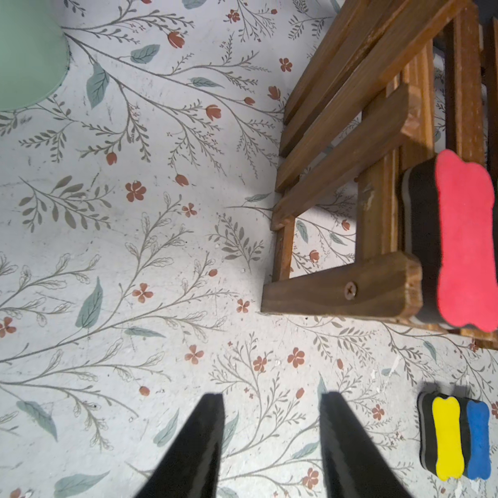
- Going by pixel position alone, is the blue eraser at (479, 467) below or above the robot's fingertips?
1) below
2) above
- 1) below
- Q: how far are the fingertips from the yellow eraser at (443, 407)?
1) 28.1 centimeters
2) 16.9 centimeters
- 1) 28.1 centimeters
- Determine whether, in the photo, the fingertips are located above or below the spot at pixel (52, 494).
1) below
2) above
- 2) above
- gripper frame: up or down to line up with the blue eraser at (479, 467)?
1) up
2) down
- 2) down
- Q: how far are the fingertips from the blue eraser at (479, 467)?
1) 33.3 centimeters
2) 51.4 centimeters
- 1) 33.3 centimeters
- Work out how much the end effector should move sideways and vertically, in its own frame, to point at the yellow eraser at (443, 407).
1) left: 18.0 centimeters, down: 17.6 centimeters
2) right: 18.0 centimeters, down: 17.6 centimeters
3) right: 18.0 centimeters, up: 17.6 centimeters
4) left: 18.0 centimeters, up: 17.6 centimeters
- 2) right: 18.0 centimeters, down: 17.6 centimeters
